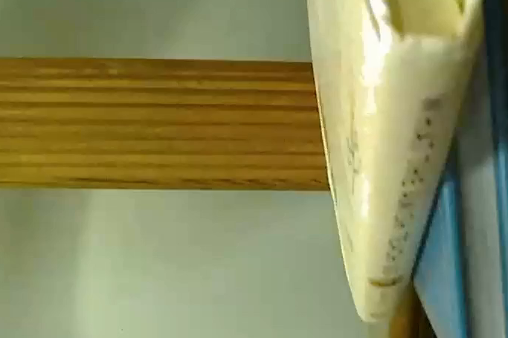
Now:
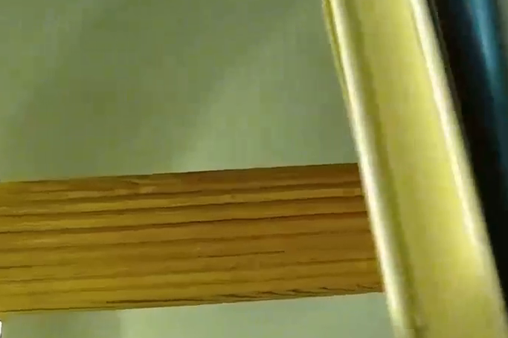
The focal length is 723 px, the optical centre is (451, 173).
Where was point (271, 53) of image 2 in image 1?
out of view
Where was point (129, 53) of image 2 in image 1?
out of view
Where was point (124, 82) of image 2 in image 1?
out of view
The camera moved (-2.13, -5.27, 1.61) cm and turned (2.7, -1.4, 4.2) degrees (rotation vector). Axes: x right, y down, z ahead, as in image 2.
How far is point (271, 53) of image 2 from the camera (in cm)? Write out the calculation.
Match in image 1: out of view, so can't triangulate
Depth ≈ 114.6 cm
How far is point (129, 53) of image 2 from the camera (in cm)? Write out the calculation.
Match in image 1: out of view, so can't triangulate
Depth ≈ 112.3 cm
